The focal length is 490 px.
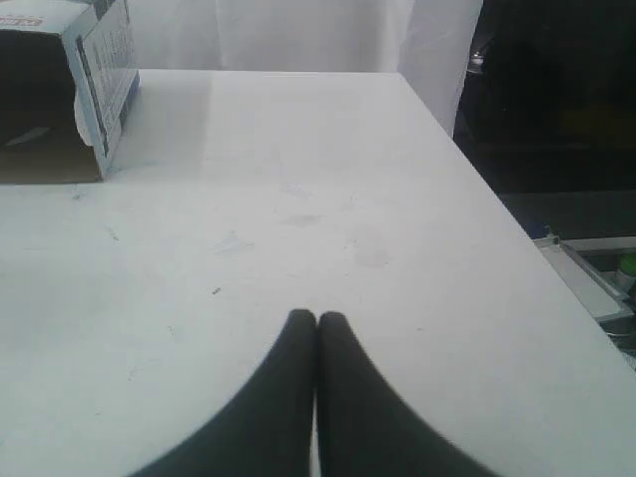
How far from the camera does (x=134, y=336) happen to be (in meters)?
0.313

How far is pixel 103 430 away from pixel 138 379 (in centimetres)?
3.3

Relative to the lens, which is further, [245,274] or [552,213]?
[552,213]

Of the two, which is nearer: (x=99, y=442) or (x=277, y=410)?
(x=277, y=410)

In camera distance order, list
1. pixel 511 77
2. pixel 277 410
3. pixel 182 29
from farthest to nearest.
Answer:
1. pixel 511 77
2. pixel 182 29
3. pixel 277 410

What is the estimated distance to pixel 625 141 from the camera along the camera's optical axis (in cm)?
208.1

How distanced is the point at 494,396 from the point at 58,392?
249 millimetres

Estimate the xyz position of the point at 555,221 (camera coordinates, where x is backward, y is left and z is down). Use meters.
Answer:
(-1.605, -0.769, -0.057)

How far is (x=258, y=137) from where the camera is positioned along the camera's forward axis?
53.8 centimetres

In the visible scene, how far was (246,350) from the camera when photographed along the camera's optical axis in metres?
0.310

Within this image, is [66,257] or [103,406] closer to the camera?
[103,406]

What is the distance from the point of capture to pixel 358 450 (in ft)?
0.215

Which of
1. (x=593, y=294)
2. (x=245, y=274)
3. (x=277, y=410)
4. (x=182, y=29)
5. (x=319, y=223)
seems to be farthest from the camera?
(x=593, y=294)

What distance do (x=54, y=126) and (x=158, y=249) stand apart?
0.457ft

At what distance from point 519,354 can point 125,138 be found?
0.421 meters

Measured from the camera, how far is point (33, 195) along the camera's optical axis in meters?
0.422

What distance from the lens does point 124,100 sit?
20.71 inches

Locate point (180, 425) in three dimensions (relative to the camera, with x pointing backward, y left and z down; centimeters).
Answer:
(-26.9, 7.3, 10.0)

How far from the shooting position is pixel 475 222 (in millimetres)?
440

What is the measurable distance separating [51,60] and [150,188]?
0.415 ft

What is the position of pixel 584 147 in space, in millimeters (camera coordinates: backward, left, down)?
(-2034, -1098, -377)

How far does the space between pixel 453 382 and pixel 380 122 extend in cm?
36.9

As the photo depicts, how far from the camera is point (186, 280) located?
1.164 feet
